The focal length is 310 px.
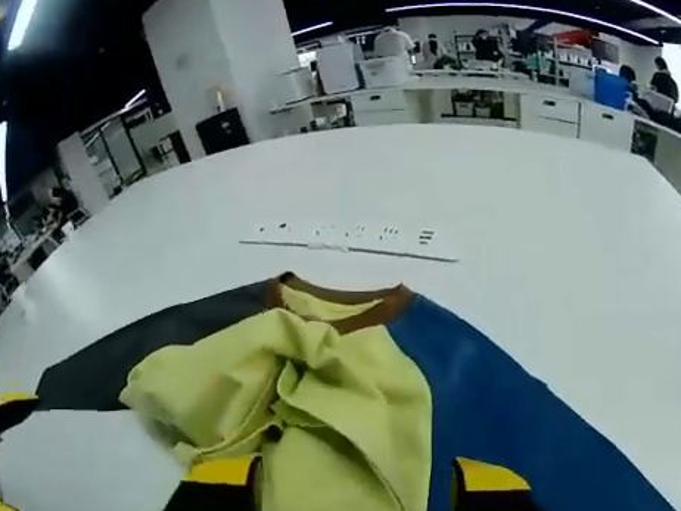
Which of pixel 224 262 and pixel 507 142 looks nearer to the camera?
pixel 224 262

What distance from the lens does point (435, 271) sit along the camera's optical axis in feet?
0.937

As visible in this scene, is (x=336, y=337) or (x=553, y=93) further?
(x=553, y=93)

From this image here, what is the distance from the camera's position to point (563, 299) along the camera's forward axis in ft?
0.722

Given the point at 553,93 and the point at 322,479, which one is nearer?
the point at 322,479

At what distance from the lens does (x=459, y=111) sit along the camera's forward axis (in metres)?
3.949

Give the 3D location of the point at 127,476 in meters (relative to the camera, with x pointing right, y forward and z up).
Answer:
(-0.181, 0.161, -0.169)

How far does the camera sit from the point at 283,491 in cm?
12.7

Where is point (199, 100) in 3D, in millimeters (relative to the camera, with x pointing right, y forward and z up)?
(-1319, 2503, 1544)

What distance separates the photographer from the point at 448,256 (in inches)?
11.78

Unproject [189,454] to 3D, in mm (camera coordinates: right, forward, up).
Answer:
(-99, 150, -121)

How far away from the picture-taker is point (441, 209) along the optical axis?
14.74 inches

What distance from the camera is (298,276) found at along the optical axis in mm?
330

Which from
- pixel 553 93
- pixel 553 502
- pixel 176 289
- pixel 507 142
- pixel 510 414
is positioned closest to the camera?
pixel 553 502

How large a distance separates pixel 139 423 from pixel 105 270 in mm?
506

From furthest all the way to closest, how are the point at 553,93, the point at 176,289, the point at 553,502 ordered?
the point at 553,93, the point at 176,289, the point at 553,502

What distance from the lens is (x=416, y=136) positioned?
0.660 meters

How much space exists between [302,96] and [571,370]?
2.607 metres

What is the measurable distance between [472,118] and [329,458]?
446.5cm

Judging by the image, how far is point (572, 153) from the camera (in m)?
0.480

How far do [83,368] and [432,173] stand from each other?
58.8 centimetres

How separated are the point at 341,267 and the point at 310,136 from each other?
0.676m

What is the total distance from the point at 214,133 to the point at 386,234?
2570 millimetres
